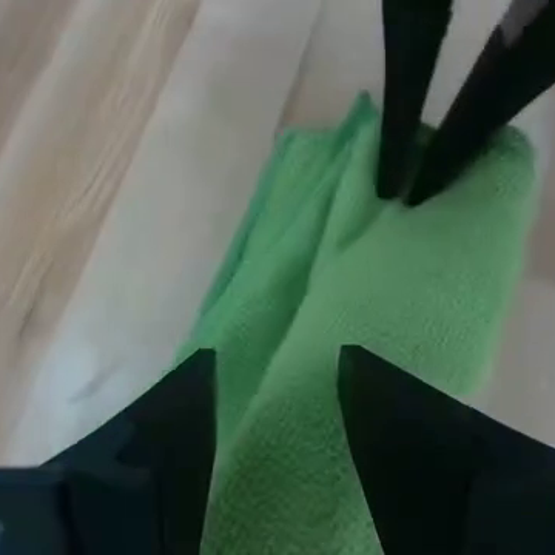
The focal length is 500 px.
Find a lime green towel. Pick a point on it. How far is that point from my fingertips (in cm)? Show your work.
Where the fingertips would meet: at (275, 370), depth: about 11.0 cm
Lime green towel: at (356, 270), depth: about 15.4 cm
Ahead = object depth - fingertip depth = 15.4 - 11.0 = 4.4 cm
Right of the fingertips: about 2.9 cm
Down from the fingertips: about -2.3 cm
Total distance = sqrt(ahead^2 + right^2 + down^2) = sqrt(4.4^2 + 2.9^2 + (-2.3)^2) = 5.7 cm
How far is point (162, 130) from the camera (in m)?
0.184
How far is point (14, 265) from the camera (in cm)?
16.8
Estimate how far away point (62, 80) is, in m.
0.189
